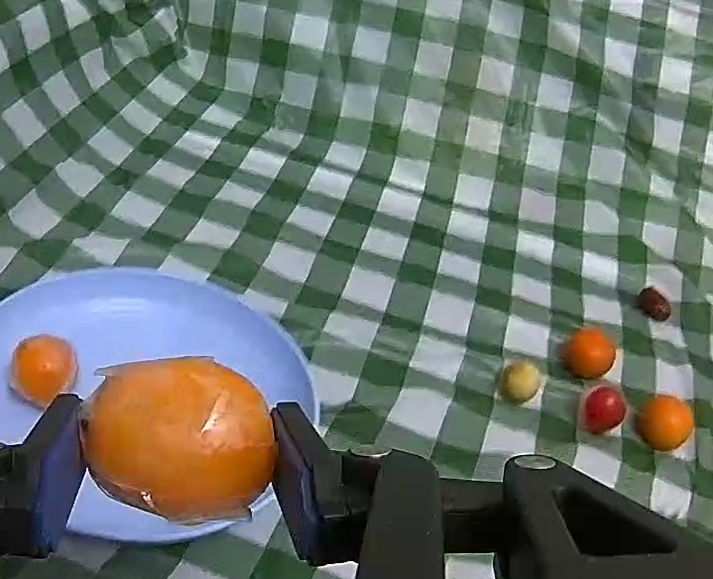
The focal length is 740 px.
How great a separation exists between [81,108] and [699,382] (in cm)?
54.5

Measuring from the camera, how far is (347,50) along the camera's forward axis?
2.228 feet

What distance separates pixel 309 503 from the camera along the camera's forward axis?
0.327ft

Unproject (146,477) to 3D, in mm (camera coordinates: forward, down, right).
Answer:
(119, 32, -34)

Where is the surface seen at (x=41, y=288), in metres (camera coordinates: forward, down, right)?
(0.413, 0.000, -0.187)

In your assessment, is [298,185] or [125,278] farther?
[298,185]

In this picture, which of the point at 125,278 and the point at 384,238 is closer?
the point at 125,278

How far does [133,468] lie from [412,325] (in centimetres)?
40.1

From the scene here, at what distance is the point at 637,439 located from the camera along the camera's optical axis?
470mm

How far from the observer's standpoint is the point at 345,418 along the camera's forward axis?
43.2 cm

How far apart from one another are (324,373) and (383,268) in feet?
0.415

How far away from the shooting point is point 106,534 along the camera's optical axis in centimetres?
30.9

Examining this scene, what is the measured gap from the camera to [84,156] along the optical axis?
0.555m

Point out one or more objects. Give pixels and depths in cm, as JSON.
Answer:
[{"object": "plastic-wrapped orange", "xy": [181, 439], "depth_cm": 12.0}]

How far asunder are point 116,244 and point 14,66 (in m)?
0.167

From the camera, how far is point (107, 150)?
0.577 m

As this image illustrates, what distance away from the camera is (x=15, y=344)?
36.2cm

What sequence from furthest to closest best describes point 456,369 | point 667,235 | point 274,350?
point 667,235, point 456,369, point 274,350
